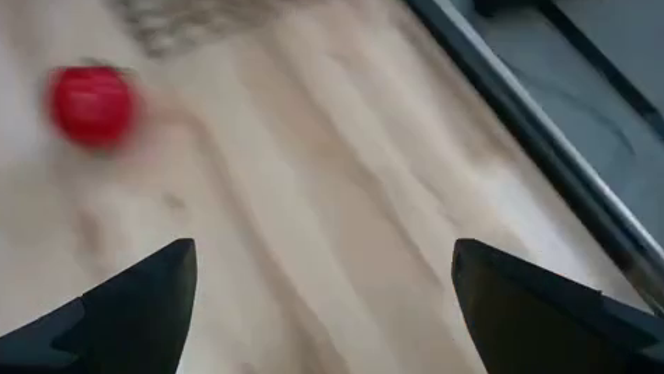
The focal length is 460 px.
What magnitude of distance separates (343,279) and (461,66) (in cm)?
22.8

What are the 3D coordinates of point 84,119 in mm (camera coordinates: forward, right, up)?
(307, -174, 47)

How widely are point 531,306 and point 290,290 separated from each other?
0.26 metres

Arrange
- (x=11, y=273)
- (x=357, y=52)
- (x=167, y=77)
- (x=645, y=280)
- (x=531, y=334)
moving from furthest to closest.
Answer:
(x=357, y=52)
(x=167, y=77)
(x=645, y=280)
(x=11, y=273)
(x=531, y=334)

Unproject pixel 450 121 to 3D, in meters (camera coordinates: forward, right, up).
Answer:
(0.404, 0.101, 0.057)

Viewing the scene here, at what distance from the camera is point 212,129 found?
37.6 centimetres

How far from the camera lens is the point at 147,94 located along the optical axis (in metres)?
0.39

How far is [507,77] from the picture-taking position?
41.2 cm

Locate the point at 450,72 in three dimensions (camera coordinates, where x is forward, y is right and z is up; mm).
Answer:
(428, 108, 105)

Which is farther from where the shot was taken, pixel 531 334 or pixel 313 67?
pixel 313 67

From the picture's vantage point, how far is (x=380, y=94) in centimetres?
40.9

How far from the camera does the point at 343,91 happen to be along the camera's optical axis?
0.41 meters

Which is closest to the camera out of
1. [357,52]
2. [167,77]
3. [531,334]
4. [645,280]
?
[531,334]

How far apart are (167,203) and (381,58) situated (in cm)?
23.3

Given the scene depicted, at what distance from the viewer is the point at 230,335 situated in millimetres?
308

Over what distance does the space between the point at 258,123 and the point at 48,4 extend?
0.25 metres

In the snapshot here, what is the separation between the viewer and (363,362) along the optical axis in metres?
0.31

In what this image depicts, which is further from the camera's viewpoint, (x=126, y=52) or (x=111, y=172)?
(x=126, y=52)

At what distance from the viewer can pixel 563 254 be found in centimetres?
36.0

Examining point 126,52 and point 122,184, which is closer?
point 122,184

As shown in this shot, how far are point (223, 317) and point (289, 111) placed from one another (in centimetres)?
17.9

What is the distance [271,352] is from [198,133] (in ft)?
0.60

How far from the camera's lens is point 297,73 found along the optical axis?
411mm
